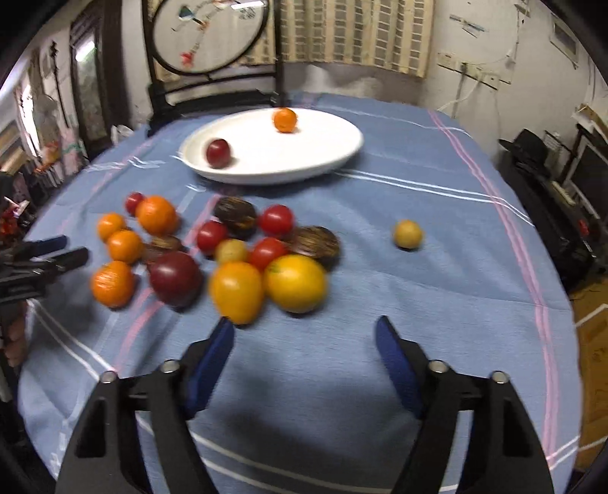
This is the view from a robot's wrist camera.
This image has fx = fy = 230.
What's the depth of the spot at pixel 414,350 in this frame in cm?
Approx. 8.1 centimetres.
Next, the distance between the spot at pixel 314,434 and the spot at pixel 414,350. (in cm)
Approx. 7.9 centimetres.
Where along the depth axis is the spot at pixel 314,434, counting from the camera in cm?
Approx. 10.7 centimetres.
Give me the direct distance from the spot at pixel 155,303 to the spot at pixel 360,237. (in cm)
Approx. 18.6 centimetres.
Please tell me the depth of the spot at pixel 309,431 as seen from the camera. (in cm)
Approx. 10.8 centimetres.
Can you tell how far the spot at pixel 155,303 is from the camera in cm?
Approx. 16.0 centimetres.
